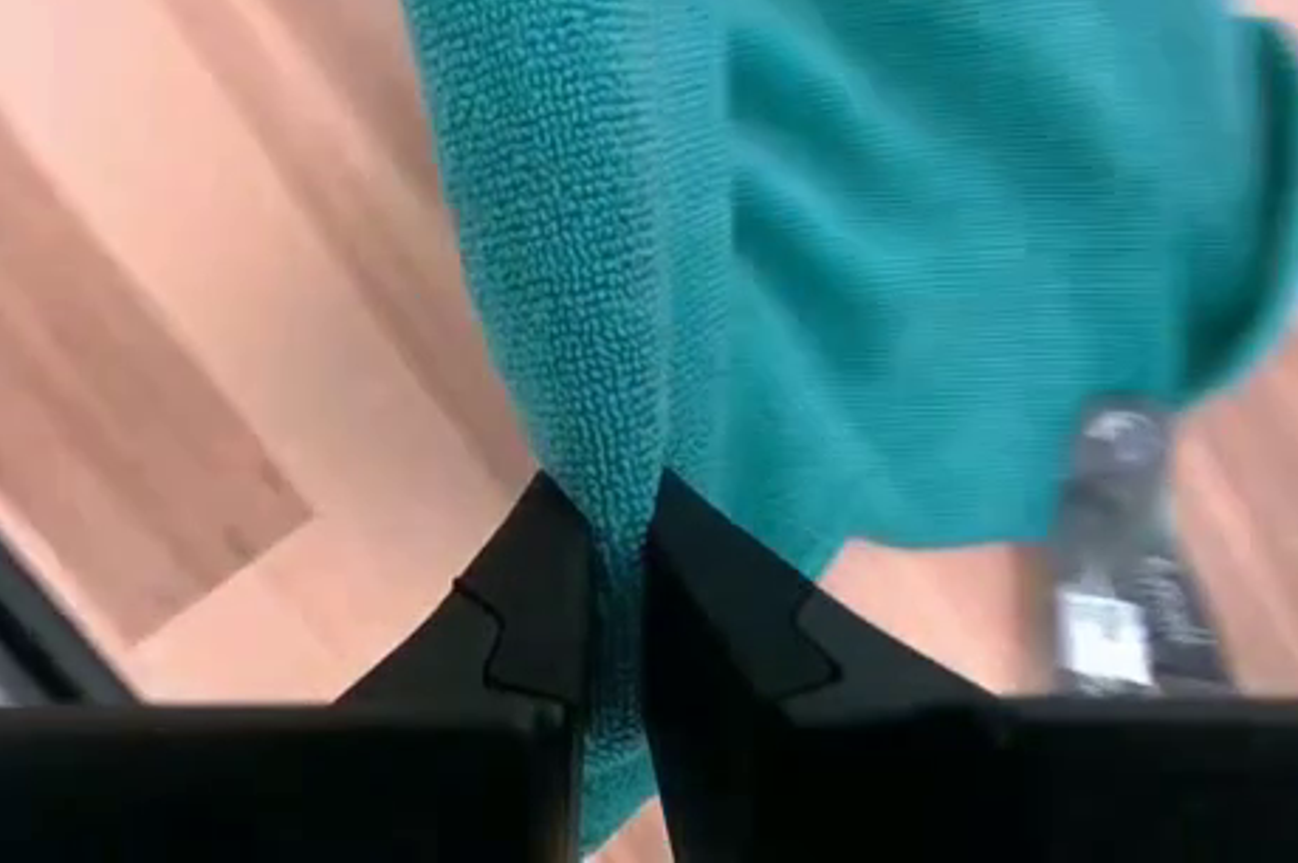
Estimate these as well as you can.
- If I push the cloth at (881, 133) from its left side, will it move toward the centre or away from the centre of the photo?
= away from the centre
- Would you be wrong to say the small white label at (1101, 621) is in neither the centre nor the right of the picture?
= yes
